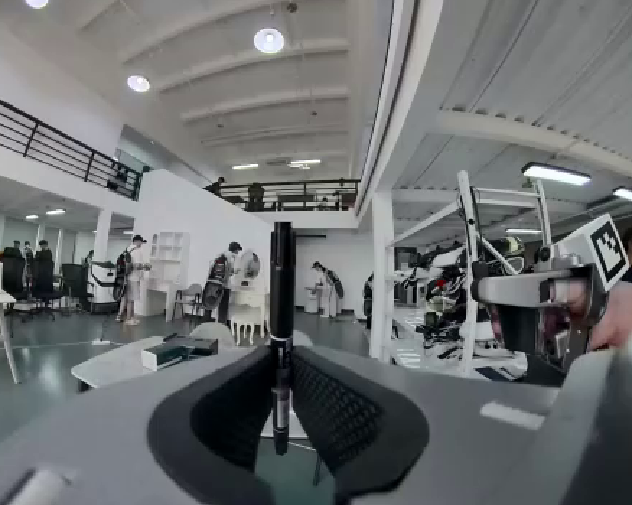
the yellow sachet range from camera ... yellow sachet not visible
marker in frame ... YES
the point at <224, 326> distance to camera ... 1.36 meters
